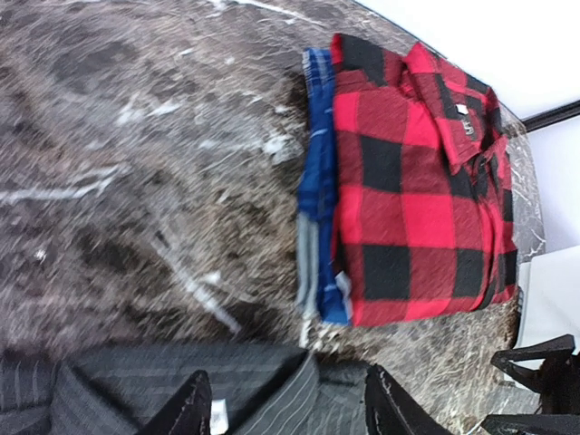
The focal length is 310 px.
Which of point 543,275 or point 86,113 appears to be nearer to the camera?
point 86,113

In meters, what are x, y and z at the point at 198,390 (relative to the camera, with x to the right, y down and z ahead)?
(-0.024, 0.049, 0.078)

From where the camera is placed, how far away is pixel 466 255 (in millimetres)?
201

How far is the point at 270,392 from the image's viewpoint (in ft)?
0.56

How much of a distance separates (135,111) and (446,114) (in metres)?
0.23

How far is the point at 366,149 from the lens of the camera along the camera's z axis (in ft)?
0.65

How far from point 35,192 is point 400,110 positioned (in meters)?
0.25

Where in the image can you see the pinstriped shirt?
(137, 391)

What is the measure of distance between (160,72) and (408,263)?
0.734 feet

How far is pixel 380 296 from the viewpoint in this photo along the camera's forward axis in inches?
7.28

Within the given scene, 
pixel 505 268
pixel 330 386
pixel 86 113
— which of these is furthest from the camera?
pixel 505 268

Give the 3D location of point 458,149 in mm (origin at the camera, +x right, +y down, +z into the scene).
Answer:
(137, -53, 212)

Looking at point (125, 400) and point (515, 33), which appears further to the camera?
point (515, 33)

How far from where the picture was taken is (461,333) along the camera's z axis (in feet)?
1.06

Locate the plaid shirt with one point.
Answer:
(417, 181)

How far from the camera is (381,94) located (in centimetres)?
19.1

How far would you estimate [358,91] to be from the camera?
19.1 centimetres

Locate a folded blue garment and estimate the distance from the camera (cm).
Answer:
(317, 200), 21.6 cm

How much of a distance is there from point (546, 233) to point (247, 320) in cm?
78.8

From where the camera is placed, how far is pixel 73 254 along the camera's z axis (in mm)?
161
